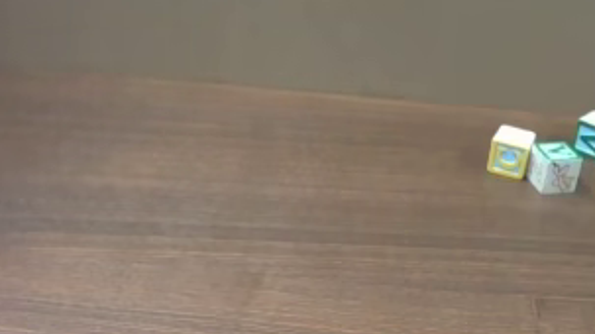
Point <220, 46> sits 0.643m from the camera.
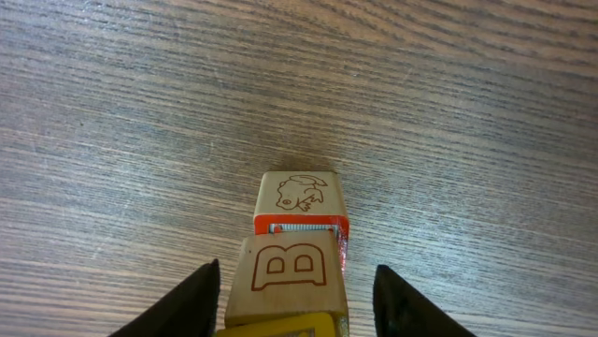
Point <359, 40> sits 0.101m from the camera.
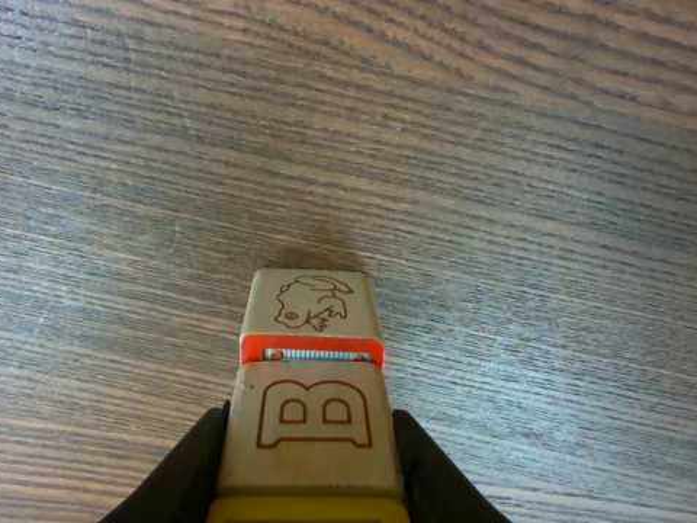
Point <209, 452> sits 0.073m from the camera.
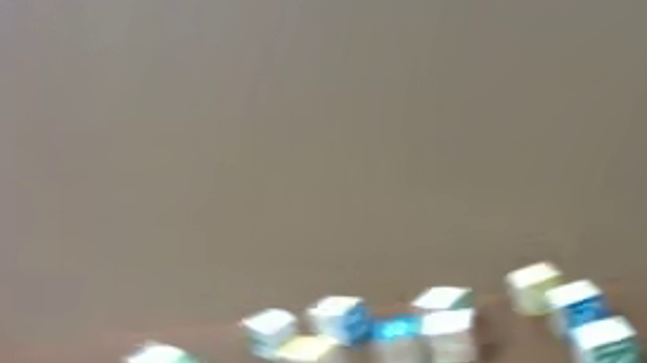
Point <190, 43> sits 0.682m from the camera.
